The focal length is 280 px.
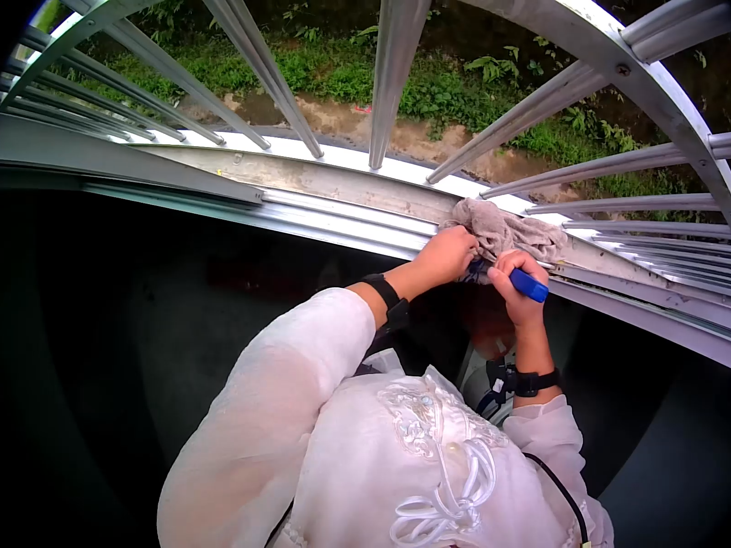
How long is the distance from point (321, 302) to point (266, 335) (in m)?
0.07

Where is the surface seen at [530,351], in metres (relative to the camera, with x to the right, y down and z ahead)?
(0.215, 0.105, 0.312)

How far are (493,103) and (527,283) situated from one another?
2.04 m

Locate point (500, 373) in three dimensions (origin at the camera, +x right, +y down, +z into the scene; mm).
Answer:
(195, 149, 359)

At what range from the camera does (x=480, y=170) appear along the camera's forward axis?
1851mm

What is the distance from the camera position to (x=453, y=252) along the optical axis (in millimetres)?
388

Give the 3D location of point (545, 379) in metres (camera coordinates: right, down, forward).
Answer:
(0.238, 0.146, 0.299)

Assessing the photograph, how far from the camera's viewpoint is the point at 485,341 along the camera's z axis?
1113 mm

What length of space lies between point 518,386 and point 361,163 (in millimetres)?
458

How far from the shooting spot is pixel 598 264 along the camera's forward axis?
0.54 metres

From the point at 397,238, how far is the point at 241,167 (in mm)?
342

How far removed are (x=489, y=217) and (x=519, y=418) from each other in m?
0.33

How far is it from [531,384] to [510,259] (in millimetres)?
172

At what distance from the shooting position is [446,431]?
22.1 cm

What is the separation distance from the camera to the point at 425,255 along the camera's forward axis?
39.9 centimetres

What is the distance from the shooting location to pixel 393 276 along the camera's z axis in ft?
1.18

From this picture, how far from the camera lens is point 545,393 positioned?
0.966 ft

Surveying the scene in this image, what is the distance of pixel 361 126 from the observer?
1818 mm

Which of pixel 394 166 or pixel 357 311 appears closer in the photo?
pixel 357 311
